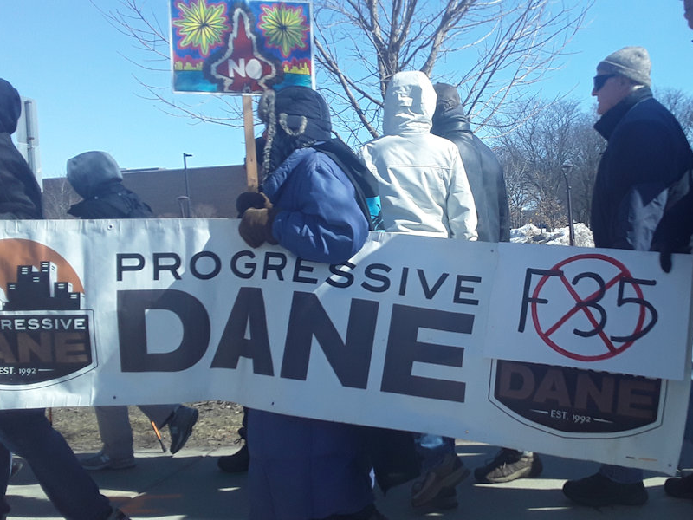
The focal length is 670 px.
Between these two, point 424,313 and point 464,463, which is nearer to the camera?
point 424,313

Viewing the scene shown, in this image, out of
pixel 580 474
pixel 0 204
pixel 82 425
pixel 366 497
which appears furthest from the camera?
pixel 82 425

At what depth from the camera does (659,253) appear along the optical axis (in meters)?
2.66

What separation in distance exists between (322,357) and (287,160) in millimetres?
840

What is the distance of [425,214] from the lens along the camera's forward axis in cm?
345

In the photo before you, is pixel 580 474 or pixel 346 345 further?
pixel 580 474

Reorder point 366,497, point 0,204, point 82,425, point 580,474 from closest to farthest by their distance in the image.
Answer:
point 366,497 → point 0,204 → point 580,474 → point 82,425

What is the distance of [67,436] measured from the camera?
5.08m

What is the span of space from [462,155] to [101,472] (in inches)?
117

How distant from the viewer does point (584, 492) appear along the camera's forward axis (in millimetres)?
3261

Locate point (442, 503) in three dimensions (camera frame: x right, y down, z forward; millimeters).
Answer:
(484, 1227, 3368)

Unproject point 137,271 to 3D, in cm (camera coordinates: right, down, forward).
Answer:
(-95, 5, 306)

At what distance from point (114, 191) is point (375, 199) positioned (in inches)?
75.9

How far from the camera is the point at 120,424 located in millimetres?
4175

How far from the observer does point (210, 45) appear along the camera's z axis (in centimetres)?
316

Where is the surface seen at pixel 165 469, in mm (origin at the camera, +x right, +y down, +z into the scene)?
(-1151, 1334, 4270)

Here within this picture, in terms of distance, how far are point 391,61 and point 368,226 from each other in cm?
437

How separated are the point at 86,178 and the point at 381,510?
262 cm

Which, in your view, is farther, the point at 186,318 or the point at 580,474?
the point at 580,474

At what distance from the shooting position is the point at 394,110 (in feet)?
11.7

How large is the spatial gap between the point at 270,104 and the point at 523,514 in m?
2.30

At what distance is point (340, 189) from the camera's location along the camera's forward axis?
262cm

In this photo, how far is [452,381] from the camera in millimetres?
2806
